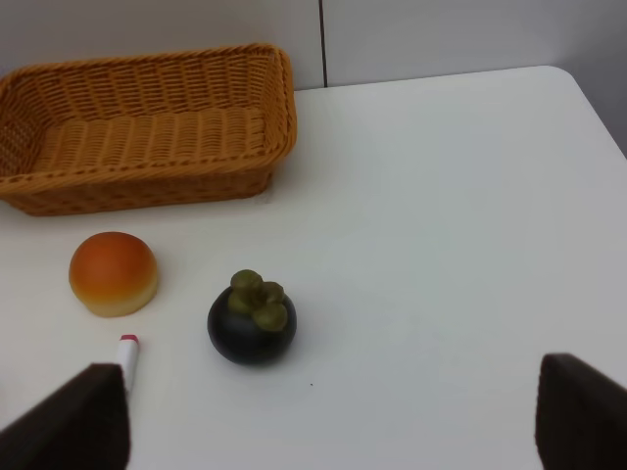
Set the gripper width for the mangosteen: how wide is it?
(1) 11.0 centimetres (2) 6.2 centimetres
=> 2
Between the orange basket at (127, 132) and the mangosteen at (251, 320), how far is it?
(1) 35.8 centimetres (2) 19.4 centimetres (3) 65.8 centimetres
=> 1
